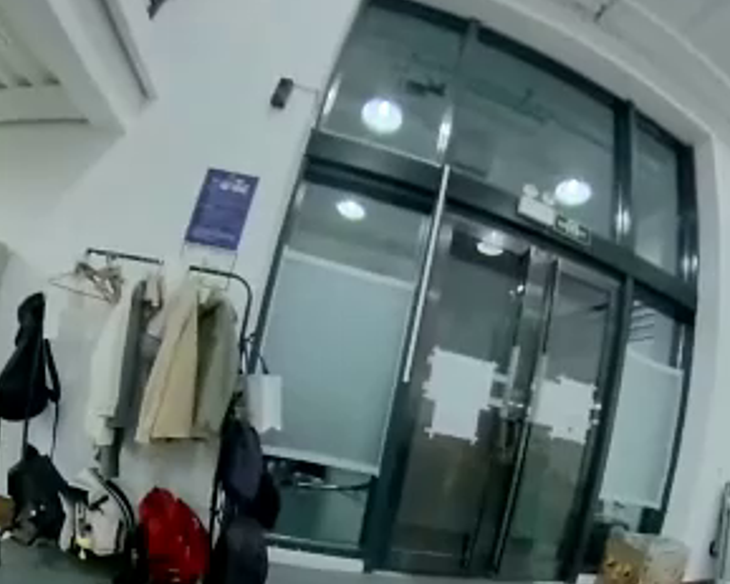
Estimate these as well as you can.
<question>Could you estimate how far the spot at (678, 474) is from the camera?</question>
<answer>252.2 cm.</answer>
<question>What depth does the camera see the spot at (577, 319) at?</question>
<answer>278.9 cm.</answer>
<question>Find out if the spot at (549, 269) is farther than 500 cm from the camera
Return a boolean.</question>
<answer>False</answer>
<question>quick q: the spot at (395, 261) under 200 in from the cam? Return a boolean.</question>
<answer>True</answer>
